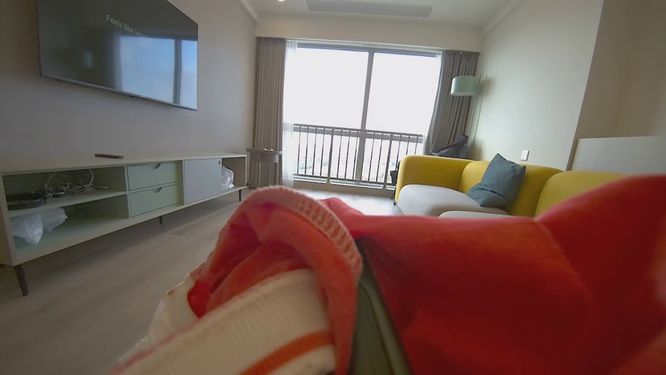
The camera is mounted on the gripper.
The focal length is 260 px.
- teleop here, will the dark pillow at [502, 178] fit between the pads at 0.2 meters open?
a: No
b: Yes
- a: No
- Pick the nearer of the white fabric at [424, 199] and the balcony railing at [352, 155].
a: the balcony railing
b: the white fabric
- b: the white fabric
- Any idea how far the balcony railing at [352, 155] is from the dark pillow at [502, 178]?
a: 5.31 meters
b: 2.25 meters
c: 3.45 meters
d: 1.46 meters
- b: 2.25 meters
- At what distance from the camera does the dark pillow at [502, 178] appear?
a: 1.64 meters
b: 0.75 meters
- a: 1.64 meters
